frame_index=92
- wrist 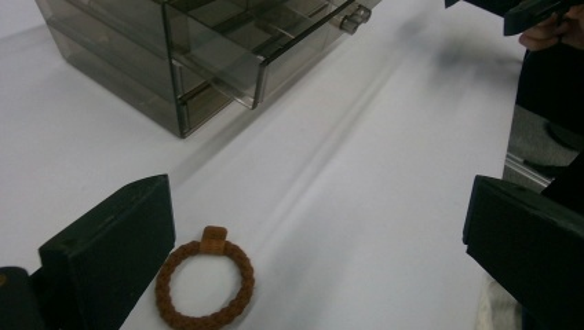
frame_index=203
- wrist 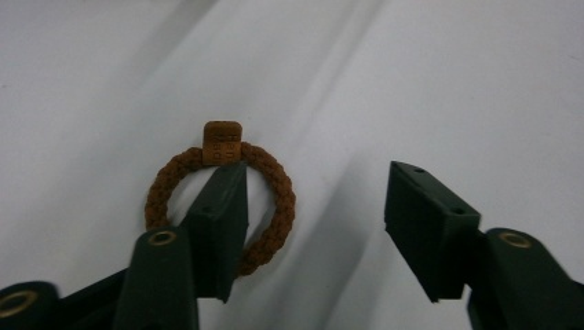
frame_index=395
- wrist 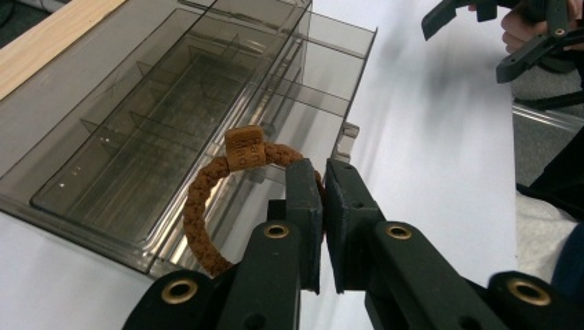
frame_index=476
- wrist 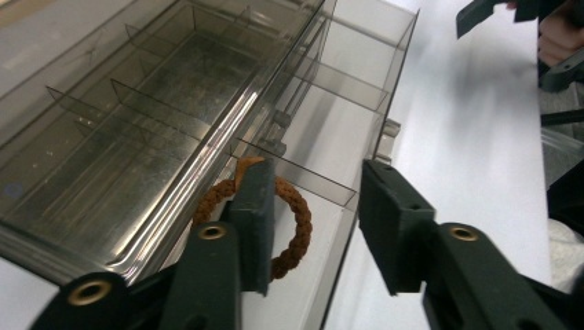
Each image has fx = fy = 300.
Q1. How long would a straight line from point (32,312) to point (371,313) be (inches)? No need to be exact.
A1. 8

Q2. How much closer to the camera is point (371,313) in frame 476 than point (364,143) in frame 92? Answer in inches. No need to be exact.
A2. 3

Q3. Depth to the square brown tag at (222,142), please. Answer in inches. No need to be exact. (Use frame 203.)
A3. 5

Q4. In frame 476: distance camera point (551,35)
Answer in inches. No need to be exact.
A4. 11

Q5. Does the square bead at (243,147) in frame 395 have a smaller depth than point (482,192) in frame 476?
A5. yep

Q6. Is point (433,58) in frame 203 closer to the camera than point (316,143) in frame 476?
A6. yep

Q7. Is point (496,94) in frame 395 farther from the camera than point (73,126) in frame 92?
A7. yep

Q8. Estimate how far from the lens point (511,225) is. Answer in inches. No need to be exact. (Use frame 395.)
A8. 11

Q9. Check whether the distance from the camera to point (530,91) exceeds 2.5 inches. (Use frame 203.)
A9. yep

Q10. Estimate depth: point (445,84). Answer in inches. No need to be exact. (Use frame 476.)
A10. 13

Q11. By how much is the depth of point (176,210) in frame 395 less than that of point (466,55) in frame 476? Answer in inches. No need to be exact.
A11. 8

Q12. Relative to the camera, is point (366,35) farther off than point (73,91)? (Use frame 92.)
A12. yep

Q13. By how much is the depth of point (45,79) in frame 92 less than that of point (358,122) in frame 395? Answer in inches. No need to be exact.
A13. 3

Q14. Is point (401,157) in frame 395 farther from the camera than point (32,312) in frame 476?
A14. yep

